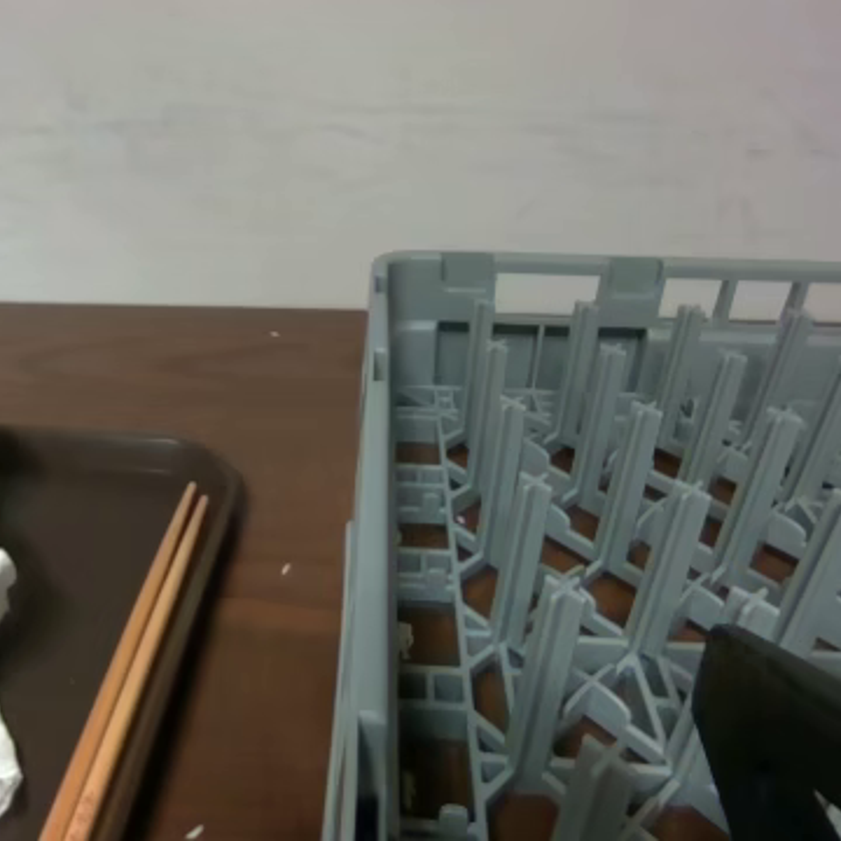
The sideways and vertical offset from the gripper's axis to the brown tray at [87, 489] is 12.0 cm left and 13.0 cm down.
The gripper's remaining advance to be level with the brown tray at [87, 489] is 27.7 cm.
